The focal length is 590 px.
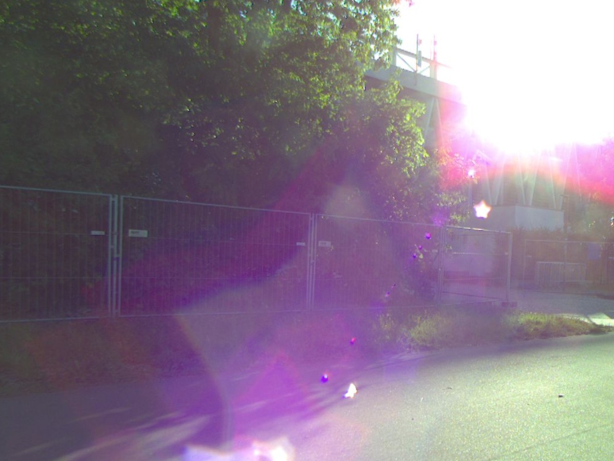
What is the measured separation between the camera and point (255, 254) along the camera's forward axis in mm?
12584

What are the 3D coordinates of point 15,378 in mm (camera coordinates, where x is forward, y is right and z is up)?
(6092, -2763, -1377)

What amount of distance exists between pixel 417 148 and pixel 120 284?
7.65 meters

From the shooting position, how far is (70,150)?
10.9 m

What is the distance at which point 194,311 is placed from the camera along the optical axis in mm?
9886

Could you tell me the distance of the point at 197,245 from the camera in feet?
41.1

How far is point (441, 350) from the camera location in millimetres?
7983

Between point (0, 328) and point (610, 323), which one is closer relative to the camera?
point (0, 328)

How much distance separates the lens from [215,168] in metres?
12.2

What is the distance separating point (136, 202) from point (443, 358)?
6646 mm

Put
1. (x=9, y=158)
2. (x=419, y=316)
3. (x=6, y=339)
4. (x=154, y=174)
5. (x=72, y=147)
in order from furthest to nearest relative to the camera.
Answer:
(x=154, y=174) → (x=419, y=316) → (x=72, y=147) → (x=9, y=158) → (x=6, y=339)

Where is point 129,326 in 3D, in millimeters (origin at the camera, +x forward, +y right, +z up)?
(8955, -2523, -1350)

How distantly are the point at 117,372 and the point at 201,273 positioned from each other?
17.2 feet

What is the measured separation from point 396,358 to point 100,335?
3.75 m

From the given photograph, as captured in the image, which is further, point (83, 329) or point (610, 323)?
point (610, 323)

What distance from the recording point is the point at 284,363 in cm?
702

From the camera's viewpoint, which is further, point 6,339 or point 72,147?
point 72,147

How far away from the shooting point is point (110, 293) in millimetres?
11039

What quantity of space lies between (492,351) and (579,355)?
47.6 inches

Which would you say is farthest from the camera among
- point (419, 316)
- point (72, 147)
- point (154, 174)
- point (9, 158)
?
point (154, 174)

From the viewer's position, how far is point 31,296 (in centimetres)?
1038

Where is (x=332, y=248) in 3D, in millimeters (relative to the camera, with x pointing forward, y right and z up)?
(13287, 605, -407)

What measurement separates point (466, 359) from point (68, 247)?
7.37 m
